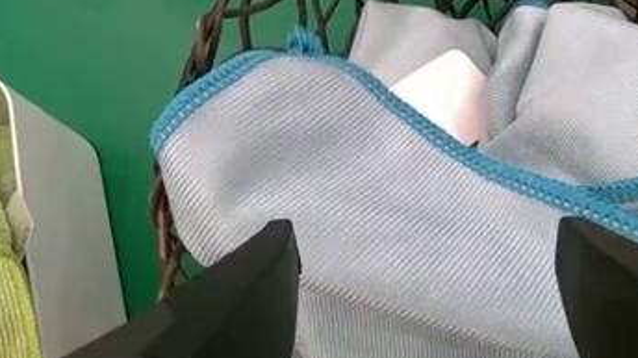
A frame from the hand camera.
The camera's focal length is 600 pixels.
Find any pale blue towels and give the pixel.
(481,221)
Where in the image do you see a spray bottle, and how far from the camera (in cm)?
Spray bottle not visible
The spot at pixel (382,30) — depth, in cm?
Around 23.7 cm
